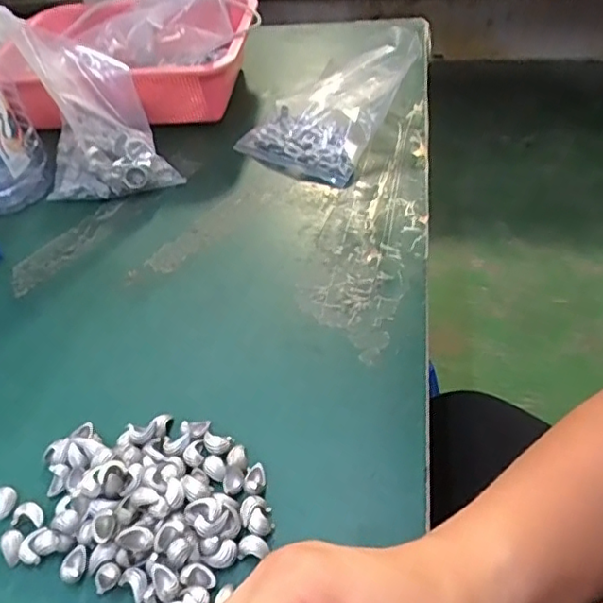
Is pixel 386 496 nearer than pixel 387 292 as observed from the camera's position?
Yes

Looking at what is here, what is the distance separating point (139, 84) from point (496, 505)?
20.90 inches

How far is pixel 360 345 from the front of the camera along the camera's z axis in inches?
16.90

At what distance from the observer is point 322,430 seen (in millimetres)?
385

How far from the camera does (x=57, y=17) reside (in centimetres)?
74.8

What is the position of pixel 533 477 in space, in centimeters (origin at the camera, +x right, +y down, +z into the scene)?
(10.7, 8.1, 26.8)

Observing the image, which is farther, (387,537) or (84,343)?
(84,343)

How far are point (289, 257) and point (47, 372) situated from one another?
0.696 feet

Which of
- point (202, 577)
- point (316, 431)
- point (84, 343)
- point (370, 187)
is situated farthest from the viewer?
point (370, 187)

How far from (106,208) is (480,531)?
18.61 inches

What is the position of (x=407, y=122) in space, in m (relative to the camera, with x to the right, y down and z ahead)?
(0.115, -0.193, 0.629)

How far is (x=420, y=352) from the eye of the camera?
415 millimetres

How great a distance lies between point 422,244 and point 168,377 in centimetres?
23.7

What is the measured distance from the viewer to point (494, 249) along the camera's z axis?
158.3 centimetres

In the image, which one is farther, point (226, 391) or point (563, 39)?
point (563, 39)

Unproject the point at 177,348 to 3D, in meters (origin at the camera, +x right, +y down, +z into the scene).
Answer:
(-0.095, 0.036, 0.447)

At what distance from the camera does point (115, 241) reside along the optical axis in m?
0.541

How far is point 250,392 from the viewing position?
16.19 inches

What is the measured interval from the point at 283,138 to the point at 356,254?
0.183 m

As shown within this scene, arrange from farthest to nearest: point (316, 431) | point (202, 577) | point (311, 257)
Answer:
point (311, 257), point (316, 431), point (202, 577)

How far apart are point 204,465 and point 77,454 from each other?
8.2 cm

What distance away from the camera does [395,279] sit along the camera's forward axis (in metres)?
0.472

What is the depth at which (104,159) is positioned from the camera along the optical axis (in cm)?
57.8
